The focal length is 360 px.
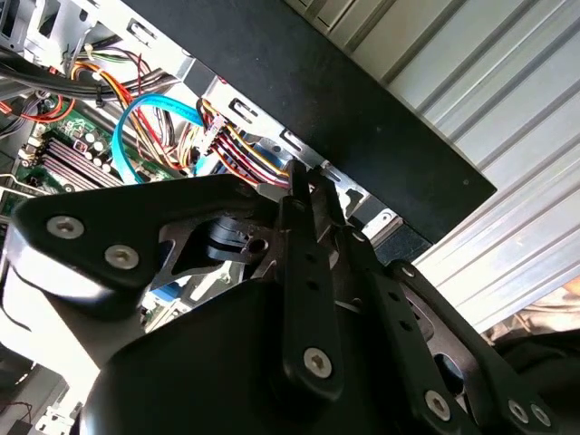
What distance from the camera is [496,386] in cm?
8.6

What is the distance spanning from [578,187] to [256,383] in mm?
377

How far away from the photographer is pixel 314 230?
113 millimetres

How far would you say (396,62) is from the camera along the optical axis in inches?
11.21

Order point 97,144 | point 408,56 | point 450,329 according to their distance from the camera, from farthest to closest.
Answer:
point 97,144, point 408,56, point 450,329

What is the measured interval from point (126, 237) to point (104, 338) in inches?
0.79

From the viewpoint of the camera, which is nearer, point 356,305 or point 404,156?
point 356,305

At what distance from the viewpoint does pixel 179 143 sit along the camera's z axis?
0.317 meters

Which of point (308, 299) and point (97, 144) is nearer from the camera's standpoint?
point (308, 299)

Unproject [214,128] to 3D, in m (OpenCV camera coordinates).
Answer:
(-0.035, -0.041, 0.169)

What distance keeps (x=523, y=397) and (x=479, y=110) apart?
27.1 cm

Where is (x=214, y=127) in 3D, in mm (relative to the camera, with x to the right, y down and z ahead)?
(-35, -42, 169)

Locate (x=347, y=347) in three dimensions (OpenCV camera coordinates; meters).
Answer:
(0.013, 0.030, 0.081)

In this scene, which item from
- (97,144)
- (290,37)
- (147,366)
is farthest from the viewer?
(97,144)

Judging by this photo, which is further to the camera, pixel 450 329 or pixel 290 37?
pixel 290 37

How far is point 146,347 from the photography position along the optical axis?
61 mm

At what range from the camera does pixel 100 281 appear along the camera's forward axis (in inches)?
2.56

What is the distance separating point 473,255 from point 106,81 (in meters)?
0.369

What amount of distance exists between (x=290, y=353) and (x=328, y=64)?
104mm

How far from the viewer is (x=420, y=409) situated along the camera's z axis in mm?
64

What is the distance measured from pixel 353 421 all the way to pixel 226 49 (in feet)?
0.403

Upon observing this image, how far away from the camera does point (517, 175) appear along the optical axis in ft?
1.061

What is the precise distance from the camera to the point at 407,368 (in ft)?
0.234
